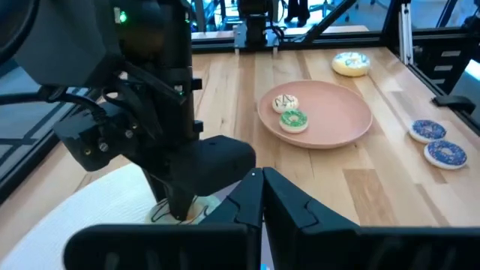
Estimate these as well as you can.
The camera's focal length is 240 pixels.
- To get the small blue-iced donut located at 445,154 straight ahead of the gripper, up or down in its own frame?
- For pointing at the small blue-iced donut located at 445,154, the required vertical shift in the gripper's frame is down.
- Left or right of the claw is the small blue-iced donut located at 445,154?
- To center on the small blue-iced donut located at 445,154, the arm must translate right.
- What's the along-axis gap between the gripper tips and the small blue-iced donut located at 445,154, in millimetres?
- The along-axis distance from the fingertips to the small blue-iced donut located at 445,154 works out to 218 millimetres.
